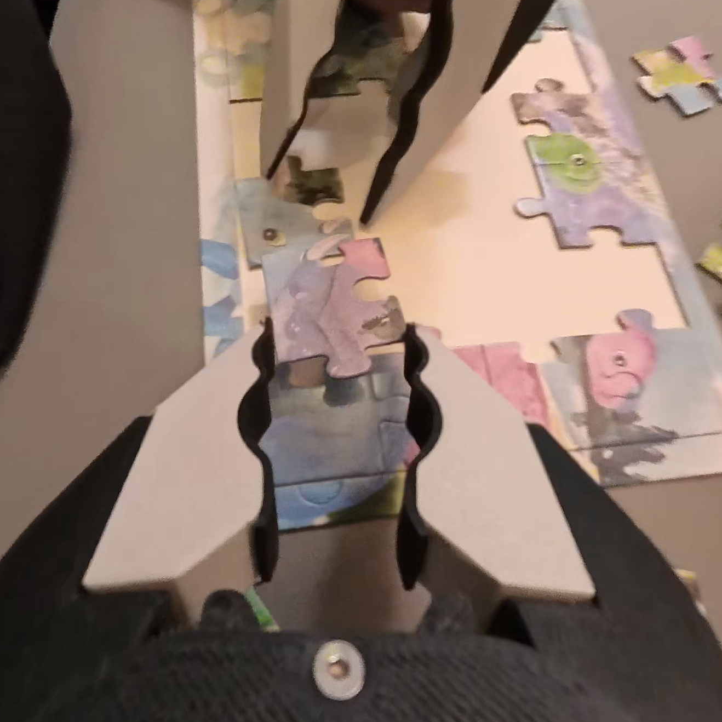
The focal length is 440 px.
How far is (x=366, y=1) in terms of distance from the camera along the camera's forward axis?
208 mm

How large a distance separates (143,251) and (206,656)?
0.556 feet

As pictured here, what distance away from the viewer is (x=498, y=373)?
18.0 centimetres

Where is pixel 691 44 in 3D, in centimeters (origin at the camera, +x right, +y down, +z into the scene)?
(18.4, -17.8, 25.8)

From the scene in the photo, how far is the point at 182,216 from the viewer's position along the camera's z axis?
0.616 ft

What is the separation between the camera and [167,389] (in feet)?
0.534

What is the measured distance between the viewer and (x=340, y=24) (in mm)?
235

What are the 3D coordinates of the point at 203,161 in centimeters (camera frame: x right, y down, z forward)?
(-7.2, -9.0, 19.8)

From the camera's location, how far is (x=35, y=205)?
0.168 metres

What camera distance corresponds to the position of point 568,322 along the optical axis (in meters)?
0.192

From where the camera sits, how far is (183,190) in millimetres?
192

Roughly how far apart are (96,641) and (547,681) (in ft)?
0.178

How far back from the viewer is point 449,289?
0.190 meters

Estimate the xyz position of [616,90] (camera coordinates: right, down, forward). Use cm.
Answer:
(13.4, -14.3, 24.1)
